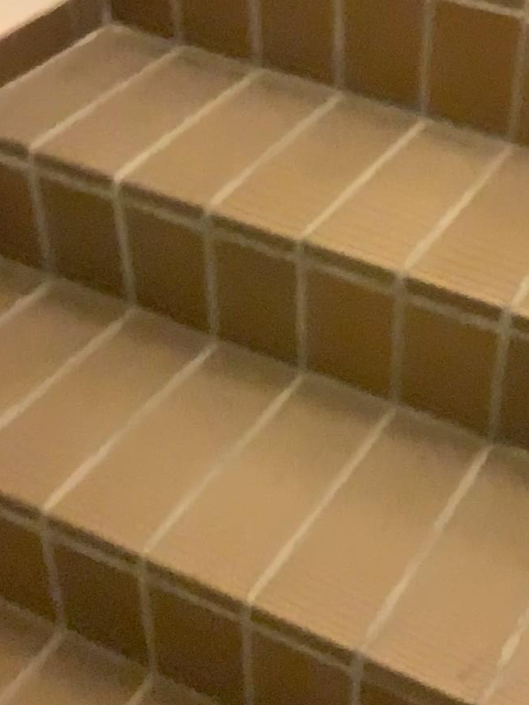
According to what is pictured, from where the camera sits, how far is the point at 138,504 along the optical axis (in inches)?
47.2

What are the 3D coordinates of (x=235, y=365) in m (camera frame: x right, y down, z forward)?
(-0.03, 0.01, 1.37)

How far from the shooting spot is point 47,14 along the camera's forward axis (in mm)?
1500

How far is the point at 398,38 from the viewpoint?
4.57 ft

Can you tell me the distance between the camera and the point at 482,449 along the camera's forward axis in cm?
128

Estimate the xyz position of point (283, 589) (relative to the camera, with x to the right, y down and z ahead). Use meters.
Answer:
(0.02, 0.20, 1.13)

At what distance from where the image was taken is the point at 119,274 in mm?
1424

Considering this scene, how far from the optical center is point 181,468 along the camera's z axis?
1242 millimetres

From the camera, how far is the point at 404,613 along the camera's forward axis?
111 cm

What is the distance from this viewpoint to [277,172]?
1.34 metres

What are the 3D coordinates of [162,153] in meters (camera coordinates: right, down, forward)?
(-0.11, -0.21, 1.35)

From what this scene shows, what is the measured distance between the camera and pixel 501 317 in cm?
118
